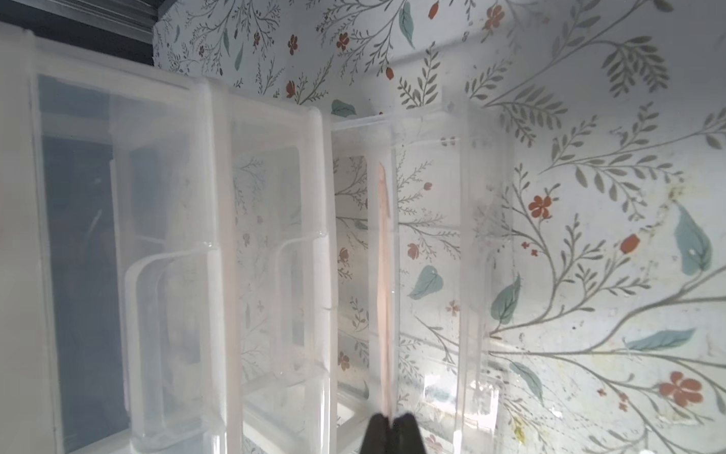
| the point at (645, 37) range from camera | 156 mm |
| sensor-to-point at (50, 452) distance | 127 mm |
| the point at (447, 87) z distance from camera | 233 mm |
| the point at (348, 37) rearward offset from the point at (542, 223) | 106 mm |
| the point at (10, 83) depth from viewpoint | 120 mm |
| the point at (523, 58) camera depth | 198 mm |
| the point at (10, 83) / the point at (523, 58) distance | 225 mm |
